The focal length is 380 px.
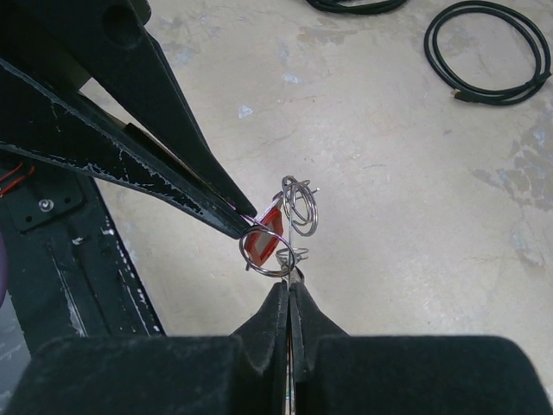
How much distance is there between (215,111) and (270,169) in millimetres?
96

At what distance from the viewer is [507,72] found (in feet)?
1.465

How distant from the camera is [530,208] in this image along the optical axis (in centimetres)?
39.1

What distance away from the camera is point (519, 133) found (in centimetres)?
42.0

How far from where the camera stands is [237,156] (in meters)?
0.417

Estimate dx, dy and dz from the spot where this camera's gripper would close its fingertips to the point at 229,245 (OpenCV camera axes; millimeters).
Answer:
(-53, 11, 238)

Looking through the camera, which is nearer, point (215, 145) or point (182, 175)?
point (182, 175)

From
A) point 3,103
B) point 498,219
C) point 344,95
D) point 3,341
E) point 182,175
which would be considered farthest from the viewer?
point 344,95

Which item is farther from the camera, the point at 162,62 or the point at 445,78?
the point at 445,78

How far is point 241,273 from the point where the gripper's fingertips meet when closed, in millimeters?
236

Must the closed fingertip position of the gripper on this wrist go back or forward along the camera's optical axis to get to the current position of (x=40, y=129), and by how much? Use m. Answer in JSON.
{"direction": "back", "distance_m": 0.057}

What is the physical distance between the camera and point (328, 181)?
0.405 m

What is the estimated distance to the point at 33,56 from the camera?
0.098 meters

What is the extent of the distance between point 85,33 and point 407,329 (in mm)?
356

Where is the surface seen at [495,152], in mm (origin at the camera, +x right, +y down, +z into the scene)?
(249, -62, 412)

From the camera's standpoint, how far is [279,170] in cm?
41.0

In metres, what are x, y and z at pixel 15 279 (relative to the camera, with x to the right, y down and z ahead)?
(-0.253, 0.070, 0.372)

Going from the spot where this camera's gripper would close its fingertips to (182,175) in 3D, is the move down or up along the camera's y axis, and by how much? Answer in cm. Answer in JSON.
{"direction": "up", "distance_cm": 3.8}

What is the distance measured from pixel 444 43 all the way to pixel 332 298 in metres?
0.347

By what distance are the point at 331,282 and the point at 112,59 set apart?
1.039ft

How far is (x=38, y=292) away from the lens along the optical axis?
1.211 ft

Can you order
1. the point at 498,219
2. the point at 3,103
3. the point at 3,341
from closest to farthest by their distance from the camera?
the point at 3,103, the point at 3,341, the point at 498,219

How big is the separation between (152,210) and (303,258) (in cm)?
16.6

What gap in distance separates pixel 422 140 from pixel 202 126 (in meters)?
0.250

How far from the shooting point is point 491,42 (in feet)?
1.513

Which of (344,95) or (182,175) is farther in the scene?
(344,95)

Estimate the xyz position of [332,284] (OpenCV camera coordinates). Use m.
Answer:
(0.056, 0.076, 0.371)
